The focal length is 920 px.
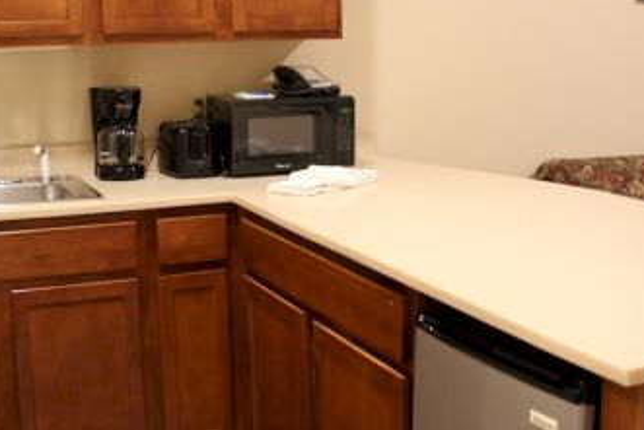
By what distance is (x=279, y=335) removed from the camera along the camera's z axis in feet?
8.14

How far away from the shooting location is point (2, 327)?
255 cm

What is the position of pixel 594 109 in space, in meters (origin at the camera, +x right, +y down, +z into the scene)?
(1.14, -0.45, 3.93)

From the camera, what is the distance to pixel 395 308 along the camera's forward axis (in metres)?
1.86

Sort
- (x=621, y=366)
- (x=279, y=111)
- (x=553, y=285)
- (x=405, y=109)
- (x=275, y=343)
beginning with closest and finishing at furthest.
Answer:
(x=621, y=366), (x=553, y=285), (x=275, y=343), (x=279, y=111), (x=405, y=109)

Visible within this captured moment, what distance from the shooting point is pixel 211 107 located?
3.07 m

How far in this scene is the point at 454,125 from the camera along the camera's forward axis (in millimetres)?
3672

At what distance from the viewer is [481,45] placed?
366 centimetres

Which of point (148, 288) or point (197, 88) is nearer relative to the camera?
point (148, 288)

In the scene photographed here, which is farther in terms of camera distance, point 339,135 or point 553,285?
point 339,135

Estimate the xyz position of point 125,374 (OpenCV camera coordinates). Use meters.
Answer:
(-0.58, 0.47, 2.70)

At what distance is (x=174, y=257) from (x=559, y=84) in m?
1.95

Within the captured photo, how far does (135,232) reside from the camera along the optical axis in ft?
8.61

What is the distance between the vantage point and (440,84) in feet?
11.9

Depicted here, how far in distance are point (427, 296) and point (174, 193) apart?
3.72 ft

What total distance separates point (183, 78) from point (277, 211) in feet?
3.35

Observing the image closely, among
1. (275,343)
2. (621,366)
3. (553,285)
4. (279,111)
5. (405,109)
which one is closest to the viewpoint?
(621,366)

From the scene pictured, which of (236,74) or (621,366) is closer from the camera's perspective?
(621,366)

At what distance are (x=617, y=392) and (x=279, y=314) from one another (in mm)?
1237

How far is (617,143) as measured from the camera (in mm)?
3993

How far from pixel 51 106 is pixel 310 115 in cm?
88

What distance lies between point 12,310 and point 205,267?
1.84 feet

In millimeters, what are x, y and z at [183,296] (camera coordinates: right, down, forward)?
(-411, 242, 2721)
